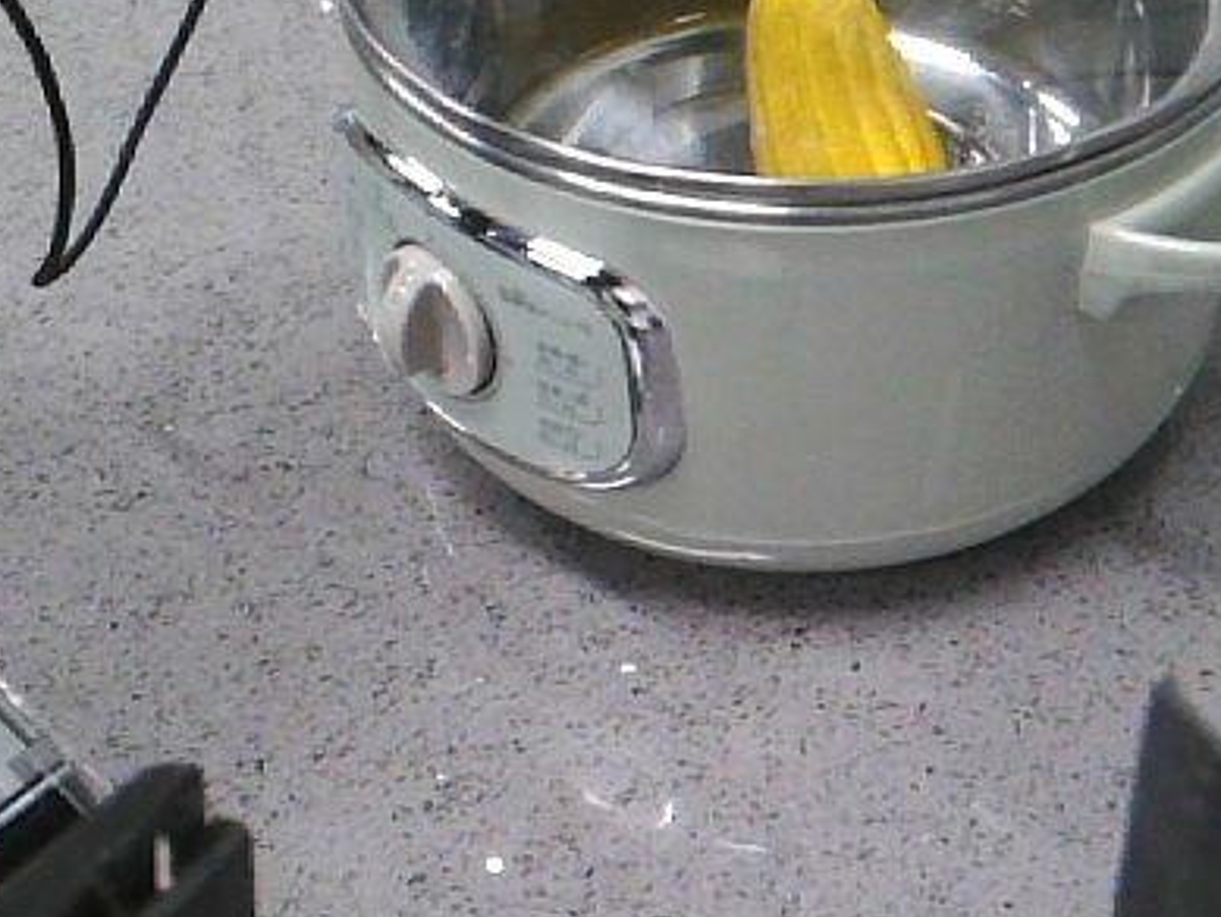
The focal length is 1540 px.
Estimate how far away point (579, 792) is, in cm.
37.9
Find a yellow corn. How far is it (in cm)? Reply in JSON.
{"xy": [833, 102], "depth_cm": 41.4}
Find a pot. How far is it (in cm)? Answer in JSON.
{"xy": [729, 365], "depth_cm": 34.3}
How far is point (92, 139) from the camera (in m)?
0.578
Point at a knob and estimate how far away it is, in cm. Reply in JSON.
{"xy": [428, 318], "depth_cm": 36.9}
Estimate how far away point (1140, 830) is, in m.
0.111
